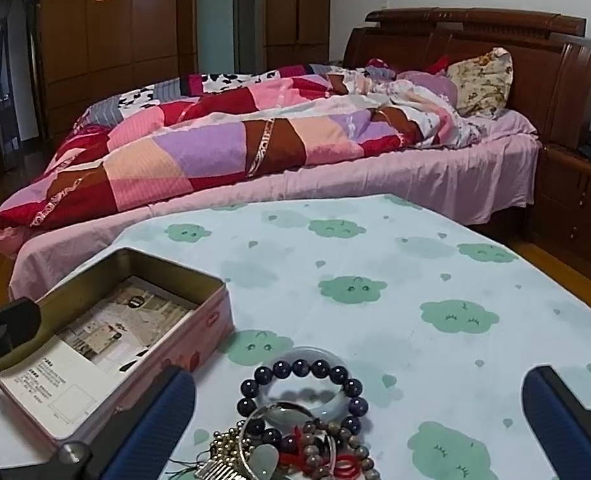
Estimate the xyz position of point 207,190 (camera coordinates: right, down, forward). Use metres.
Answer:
(-0.230, -0.128, 1.001)

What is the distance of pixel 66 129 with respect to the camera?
2817mm

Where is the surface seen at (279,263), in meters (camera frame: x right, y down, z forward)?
(-0.017, 0.025, 0.423)

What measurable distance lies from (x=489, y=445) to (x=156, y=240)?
16.53 inches

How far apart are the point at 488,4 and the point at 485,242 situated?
2038 millimetres

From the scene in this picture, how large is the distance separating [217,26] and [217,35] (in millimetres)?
98

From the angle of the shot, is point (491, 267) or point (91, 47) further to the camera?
point (91, 47)

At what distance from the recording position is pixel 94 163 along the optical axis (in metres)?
1.009

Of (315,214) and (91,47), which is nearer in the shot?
(315,214)

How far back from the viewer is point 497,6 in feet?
5.498

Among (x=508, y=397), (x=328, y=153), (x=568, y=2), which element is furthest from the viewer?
(x=568, y=2)

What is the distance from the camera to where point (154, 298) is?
37.6 cm

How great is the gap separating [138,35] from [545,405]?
3.453 meters

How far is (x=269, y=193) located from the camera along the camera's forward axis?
3.382 feet

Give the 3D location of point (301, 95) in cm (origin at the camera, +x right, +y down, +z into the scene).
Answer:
(1.2, -54.0, 141.3)

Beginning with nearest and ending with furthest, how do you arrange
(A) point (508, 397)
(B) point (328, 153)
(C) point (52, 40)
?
(A) point (508, 397)
(B) point (328, 153)
(C) point (52, 40)

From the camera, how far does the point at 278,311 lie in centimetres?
35.7

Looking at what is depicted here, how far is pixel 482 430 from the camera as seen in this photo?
0.217 metres

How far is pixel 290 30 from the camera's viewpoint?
10.420 ft

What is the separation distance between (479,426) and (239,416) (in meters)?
0.166

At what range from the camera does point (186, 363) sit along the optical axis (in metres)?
0.282

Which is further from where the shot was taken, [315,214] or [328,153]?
[328,153]

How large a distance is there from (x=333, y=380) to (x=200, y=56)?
4050mm
